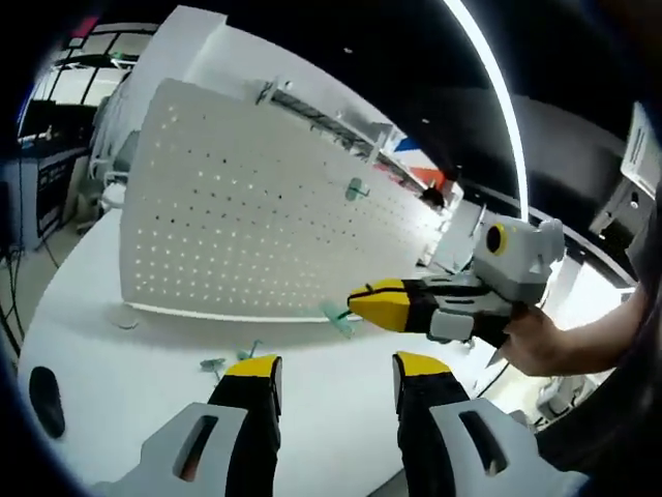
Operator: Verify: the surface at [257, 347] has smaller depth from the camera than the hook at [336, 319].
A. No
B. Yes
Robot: A
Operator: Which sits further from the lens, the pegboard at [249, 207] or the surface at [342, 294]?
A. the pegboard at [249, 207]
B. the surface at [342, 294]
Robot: B
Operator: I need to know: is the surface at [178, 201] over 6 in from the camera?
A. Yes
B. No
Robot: A
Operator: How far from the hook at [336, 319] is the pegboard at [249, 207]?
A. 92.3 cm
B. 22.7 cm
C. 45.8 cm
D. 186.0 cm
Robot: B
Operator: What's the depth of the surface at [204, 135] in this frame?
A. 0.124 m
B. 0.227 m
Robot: B
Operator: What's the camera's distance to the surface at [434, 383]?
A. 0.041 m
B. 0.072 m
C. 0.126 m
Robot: B
